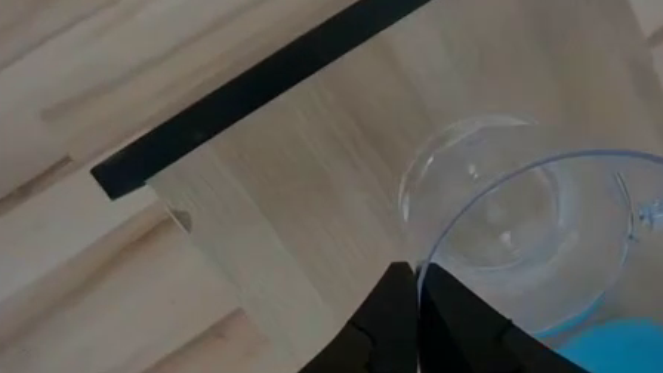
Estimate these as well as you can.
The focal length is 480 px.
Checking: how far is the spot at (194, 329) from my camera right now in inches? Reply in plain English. Somewhere near 13.6 in.
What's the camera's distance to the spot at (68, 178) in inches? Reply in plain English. Approximately 12.6 in.
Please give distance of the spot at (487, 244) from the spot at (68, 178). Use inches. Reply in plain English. Roughly 10.7 in.
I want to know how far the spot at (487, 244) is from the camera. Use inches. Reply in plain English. I'd estimate 6.8 in.
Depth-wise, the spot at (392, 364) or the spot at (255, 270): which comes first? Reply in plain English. The closer one is the spot at (392, 364).
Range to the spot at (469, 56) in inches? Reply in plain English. Roughly 7.6 in.
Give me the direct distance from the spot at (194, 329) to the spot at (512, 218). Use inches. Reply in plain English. I get 10.0 in.
